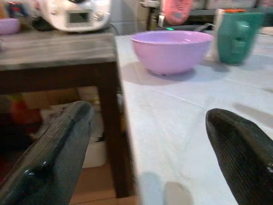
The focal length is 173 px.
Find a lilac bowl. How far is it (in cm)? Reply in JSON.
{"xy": [171, 51], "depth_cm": 25.7}
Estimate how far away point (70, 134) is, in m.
0.067
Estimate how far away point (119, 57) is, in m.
0.440
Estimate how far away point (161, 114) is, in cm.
21.0
